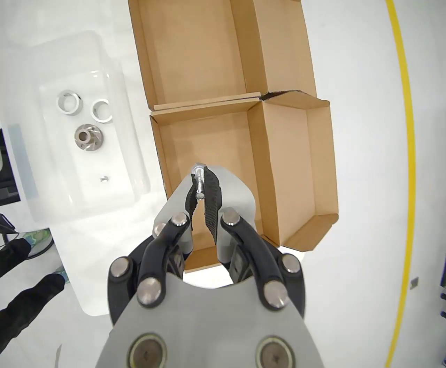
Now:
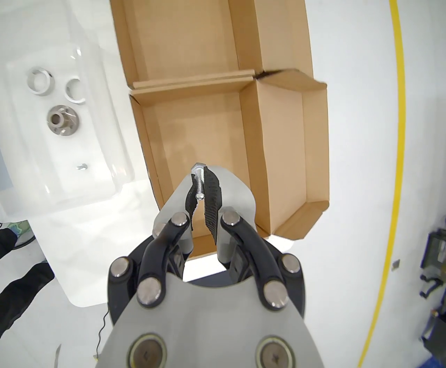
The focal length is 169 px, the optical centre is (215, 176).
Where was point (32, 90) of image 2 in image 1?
[62, 110]
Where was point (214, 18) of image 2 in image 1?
[223, 48]
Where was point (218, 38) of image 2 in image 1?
[227, 65]
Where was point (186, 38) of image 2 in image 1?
[200, 66]
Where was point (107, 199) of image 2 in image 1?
[124, 210]
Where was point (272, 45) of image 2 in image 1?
[276, 69]
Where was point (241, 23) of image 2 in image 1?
[248, 51]
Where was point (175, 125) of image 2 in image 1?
[188, 142]
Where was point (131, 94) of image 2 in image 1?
[151, 115]
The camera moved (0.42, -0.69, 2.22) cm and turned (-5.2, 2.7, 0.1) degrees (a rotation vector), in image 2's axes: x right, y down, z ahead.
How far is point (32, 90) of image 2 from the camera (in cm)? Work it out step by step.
Same point in image 1: (62, 110)
Lens distortion: too large to triangulate
Estimated depth ≈ 28.2 cm
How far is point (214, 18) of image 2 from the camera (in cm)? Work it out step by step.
Same point in image 1: (223, 48)
Lens distortion: too large to triangulate
Estimated depth ≈ 31.8 cm
